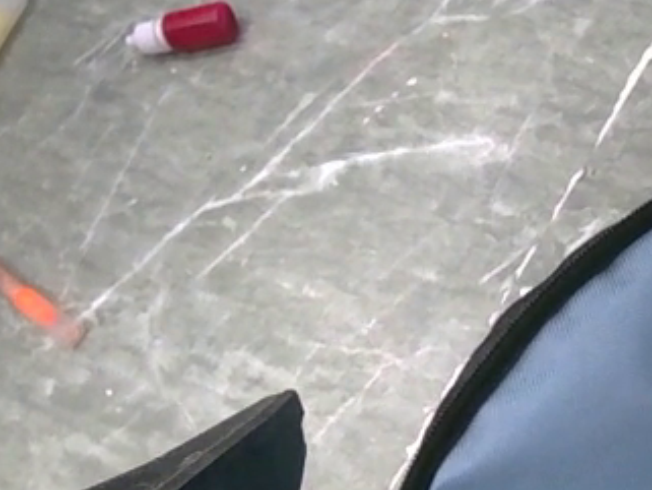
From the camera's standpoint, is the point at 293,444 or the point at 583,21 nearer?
the point at 293,444

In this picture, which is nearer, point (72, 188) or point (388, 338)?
point (388, 338)

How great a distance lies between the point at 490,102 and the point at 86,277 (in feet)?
0.73

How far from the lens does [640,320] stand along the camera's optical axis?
25.9cm

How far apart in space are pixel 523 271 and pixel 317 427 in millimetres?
115

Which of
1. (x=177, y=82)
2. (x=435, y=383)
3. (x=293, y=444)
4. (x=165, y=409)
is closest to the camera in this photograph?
(x=293, y=444)

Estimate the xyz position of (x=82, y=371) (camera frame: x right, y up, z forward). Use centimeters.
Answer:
(-11.5, -6.2, 46.5)

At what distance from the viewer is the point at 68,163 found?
1.697 ft

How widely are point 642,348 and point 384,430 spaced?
0.15 metres

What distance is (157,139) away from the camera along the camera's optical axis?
0.50 m

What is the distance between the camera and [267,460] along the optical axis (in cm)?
13.3

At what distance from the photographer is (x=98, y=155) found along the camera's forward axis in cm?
51.0

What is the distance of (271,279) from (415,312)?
76 mm

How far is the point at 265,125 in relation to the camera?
47.3cm

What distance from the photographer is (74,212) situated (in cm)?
50.3

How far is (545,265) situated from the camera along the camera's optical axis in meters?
0.38

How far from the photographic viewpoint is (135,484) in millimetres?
109

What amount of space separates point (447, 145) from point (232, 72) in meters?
0.13

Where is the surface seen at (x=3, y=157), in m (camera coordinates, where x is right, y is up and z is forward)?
(-0.170, 0.046, 0.538)

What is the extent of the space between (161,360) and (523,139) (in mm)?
202

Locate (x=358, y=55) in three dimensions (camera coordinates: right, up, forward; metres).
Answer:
(0.018, 0.096, 0.465)

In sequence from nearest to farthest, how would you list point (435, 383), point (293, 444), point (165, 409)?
1. point (293, 444)
2. point (435, 383)
3. point (165, 409)

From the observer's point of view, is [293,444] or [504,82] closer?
[293,444]
